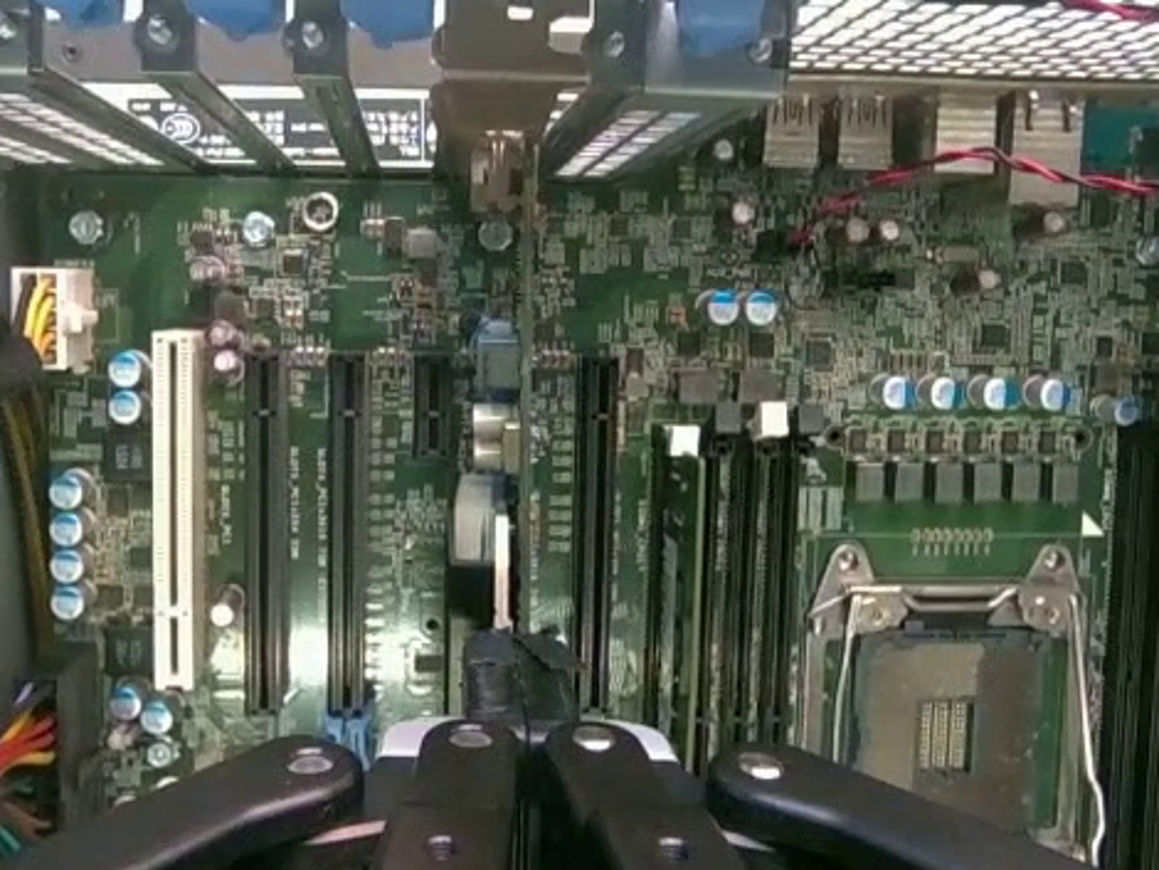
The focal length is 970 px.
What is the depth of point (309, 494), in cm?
23.8
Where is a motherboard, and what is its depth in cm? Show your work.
Location: (792, 459)
Opposite edges: (52, 444), (1157, 514)
Span in pixels = sqrt((1157 - 52)^2 + (514 - 444)^2) = 1107 px
True span ≈ 27.9 cm
Distance = focal length * true span / span in pixels = 970 * 27.9 / 1107 = 24.4 cm
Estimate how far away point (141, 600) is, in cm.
23.7
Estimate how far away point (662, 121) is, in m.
0.152
